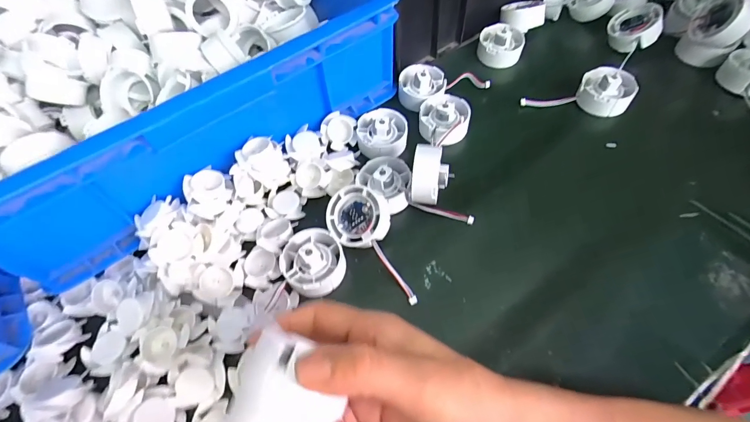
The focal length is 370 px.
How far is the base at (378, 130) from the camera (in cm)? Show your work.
Edges: (355, 132), (407, 132)
True size ≈ 5.7 cm
Size in the image = 407 − 355 = 52 px
Depth = focal length × true size / size in the image = 370 × 5.7 / 52 = 40.6 cm
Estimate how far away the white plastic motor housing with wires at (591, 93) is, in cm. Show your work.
Edges: (521, 98), (634, 98)
True size ≈ 12.9 cm
Size in the image = 634 − 521 = 113 px
Depth = focal length × true size / size in the image = 370 × 12.9 / 113 = 42.2 cm
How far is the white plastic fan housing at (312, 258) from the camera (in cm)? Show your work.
Edges: (312, 227), (312, 298)
True size ≈ 6.1 cm
Size in the image = 298 − 227 = 71 px
Depth = focal length × true size / size in the image = 370 × 6.1 / 71 = 31.8 cm
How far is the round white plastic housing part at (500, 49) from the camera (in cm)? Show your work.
Edges: (477, 46), (524, 46)
True size ≈ 6.0 cm
Size in the image = 524 − 477 = 47 px
Depth = focal length × true size / size in the image = 370 × 6.0 / 47 = 47.2 cm
